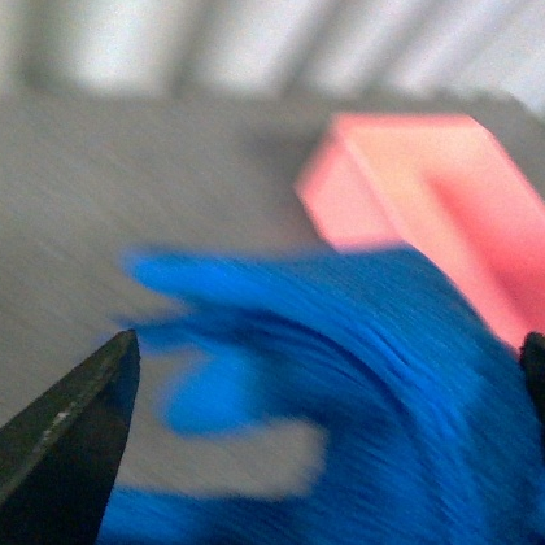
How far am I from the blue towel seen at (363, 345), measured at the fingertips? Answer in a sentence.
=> The straight-line distance between the gripper tips and the blue towel seen at (363, 345) is 0.3 in.
